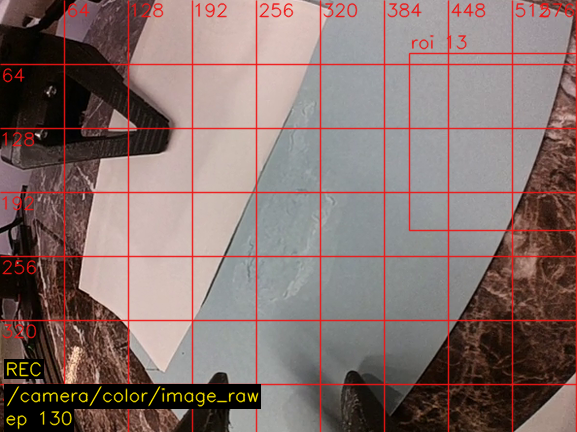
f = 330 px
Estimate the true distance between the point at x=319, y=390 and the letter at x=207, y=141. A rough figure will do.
Approximately 111mm.
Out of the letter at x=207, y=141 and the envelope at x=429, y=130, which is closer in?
The envelope is closest.
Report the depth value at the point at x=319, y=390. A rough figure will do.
About 100mm.
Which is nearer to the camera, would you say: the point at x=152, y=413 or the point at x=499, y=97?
The point at x=499, y=97, it seems.
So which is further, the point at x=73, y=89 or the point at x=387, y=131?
The point at x=73, y=89 is the farther one.
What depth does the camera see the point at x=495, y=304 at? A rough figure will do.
76mm.
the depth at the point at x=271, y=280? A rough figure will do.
I'd say 119mm.
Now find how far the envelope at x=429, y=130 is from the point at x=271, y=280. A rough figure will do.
It comes to 74mm.
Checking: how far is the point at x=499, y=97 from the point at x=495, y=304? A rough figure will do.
Roughly 60mm in a straight line.
